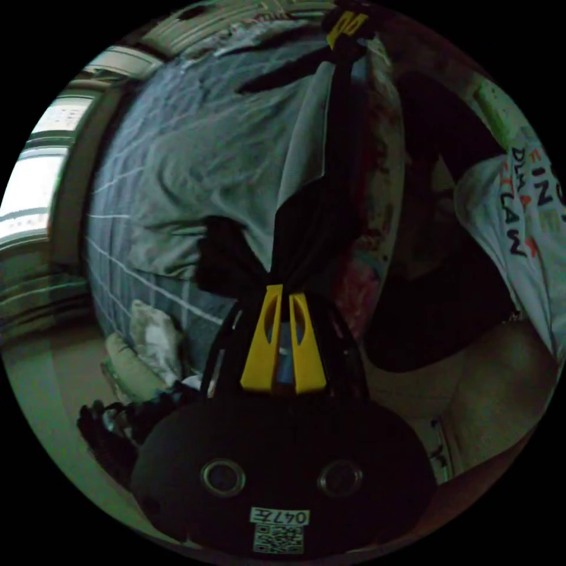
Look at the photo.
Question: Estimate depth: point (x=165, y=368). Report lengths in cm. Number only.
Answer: 41.2

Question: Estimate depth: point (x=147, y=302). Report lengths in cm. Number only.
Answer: 44.2

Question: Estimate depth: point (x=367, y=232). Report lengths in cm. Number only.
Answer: 24.6

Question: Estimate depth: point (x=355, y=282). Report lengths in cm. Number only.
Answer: 26.0

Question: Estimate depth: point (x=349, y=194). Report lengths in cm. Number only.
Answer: 23.2

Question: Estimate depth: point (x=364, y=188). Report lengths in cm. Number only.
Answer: 22.8

